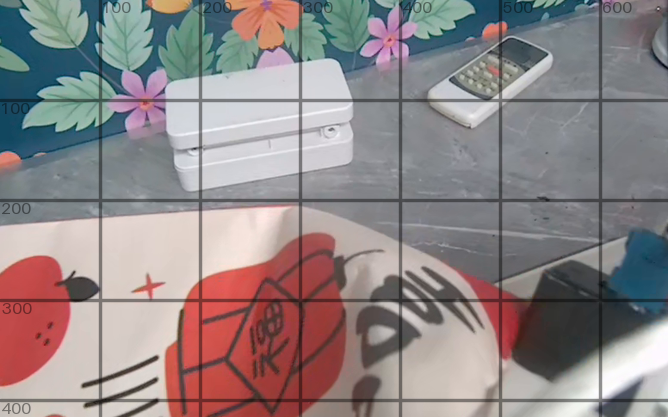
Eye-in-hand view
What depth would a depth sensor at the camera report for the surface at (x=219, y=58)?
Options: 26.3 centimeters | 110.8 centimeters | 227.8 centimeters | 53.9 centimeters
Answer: 53.9 centimeters
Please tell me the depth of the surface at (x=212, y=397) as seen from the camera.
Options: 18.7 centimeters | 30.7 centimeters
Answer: 18.7 centimeters
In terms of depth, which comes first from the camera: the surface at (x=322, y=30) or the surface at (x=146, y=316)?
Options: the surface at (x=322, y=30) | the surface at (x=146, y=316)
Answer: the surface at (x=146, y=316)
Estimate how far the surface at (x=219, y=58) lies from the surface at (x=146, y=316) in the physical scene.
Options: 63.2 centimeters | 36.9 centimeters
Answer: 36.9 centimeters
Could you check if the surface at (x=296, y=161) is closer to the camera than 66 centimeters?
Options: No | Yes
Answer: Yes
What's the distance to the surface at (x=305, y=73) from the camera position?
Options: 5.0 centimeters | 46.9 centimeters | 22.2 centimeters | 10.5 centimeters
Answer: 46.9 centimeters
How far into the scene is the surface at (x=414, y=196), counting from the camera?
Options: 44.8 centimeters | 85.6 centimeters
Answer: 44.8 centimeters
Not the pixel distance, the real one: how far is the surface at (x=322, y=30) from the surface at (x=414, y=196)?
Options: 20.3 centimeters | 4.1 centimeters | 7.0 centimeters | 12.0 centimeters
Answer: 20.3 centimeters
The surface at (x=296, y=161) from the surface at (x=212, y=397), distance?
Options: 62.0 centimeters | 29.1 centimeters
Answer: 29.1 centimeters
